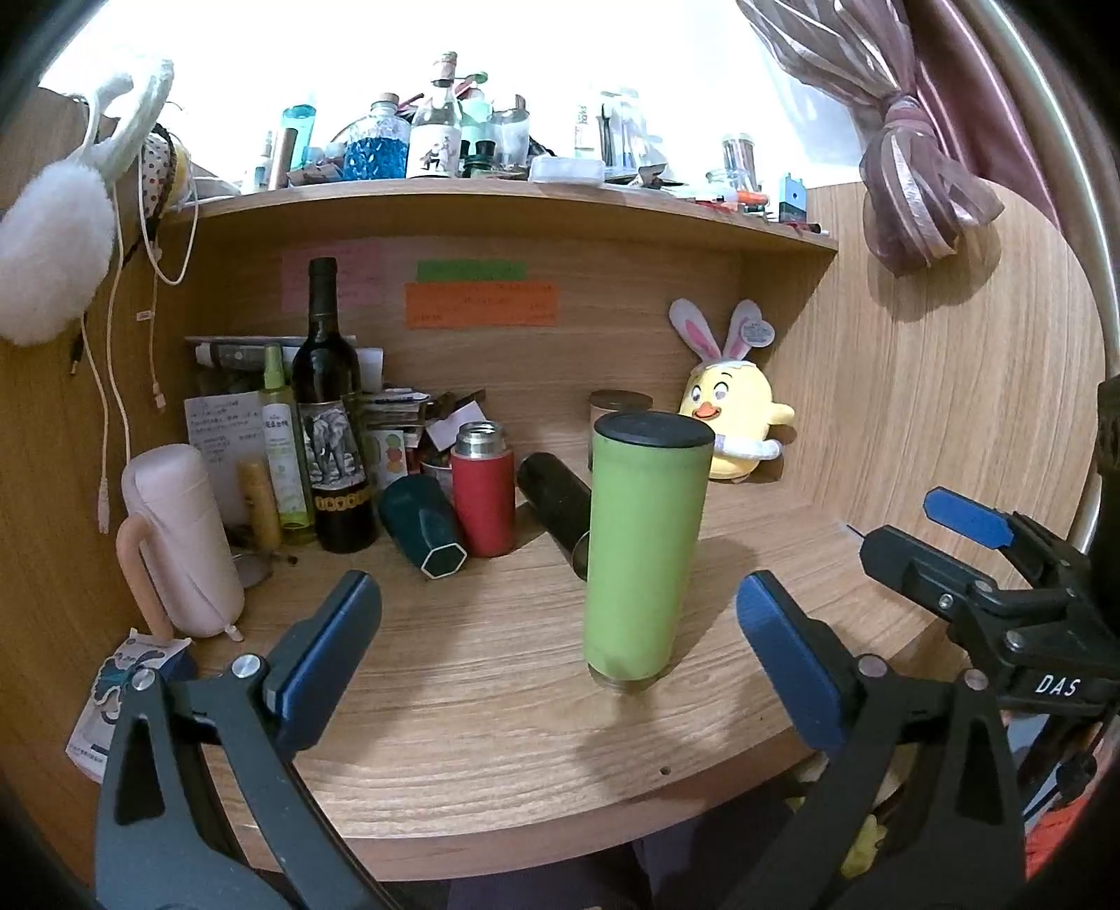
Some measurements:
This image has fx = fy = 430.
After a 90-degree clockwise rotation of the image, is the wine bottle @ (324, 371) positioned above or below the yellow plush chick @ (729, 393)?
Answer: above
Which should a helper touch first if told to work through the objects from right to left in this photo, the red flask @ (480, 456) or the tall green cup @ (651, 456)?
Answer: the tall green cup
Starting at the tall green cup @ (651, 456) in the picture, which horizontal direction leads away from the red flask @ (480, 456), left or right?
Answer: right
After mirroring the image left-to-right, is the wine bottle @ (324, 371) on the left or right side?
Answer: right
